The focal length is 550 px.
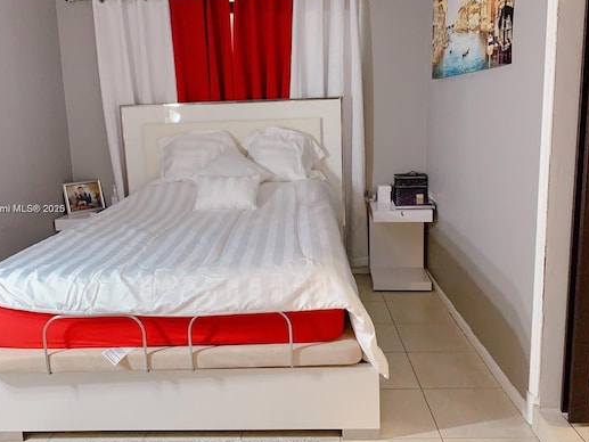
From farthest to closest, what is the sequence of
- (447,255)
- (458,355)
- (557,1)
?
(447,255) > (458,355) > (557,1)

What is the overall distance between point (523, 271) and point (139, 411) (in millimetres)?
1662

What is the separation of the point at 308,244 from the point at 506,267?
91 cm

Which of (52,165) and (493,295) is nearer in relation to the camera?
(493,295)

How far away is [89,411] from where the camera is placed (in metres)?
2.21

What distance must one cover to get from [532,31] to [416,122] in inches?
80.0

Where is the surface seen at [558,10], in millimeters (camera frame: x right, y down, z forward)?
(920, -732, 1915)

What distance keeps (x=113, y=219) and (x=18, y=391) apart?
44.4 inches

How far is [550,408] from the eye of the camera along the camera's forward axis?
220 cm

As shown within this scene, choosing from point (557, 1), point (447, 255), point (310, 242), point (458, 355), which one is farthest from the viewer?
point (447, 255)

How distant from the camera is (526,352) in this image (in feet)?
7.44

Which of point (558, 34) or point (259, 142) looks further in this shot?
point (259, 142)

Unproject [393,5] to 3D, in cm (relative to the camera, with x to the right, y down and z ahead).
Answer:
(72, -158, 399)

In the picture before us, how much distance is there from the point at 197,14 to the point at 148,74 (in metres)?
0.57

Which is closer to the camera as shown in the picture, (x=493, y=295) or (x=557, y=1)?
(x=557, y=1)

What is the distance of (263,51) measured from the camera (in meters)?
4.03

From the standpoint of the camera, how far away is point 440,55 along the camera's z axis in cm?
354

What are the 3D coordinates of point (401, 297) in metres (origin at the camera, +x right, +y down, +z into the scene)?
(0.73, 0.52, 3.75)

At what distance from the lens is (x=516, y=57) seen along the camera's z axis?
7.49ft

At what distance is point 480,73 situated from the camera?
2.79 metres

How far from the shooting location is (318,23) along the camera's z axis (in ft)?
12.9

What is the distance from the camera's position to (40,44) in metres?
3.81

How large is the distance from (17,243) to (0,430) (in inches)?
60.3
